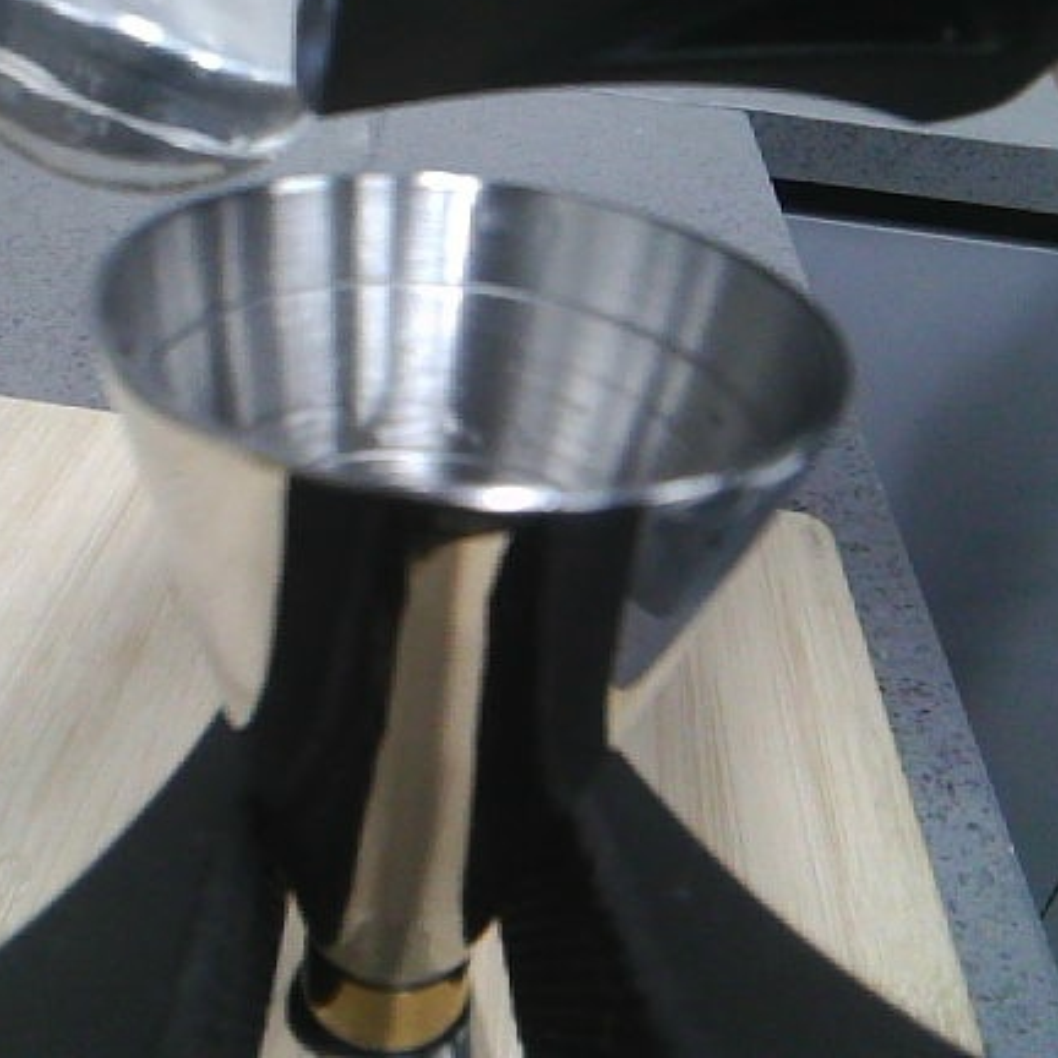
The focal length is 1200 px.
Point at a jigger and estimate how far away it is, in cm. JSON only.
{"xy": [466, 427], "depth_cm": 9.9}
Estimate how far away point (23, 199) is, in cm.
50.7
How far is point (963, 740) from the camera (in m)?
0.29
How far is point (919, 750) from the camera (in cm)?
28.2
